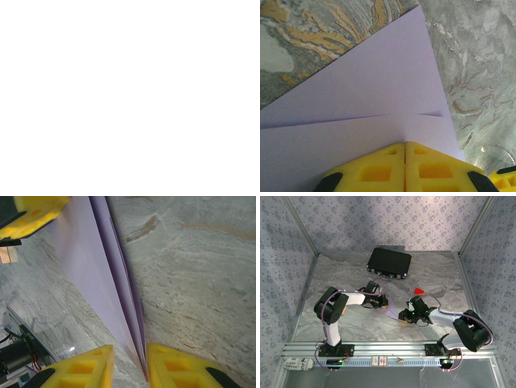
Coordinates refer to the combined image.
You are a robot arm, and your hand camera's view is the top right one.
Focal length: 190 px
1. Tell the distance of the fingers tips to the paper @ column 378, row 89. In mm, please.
38 millimetres
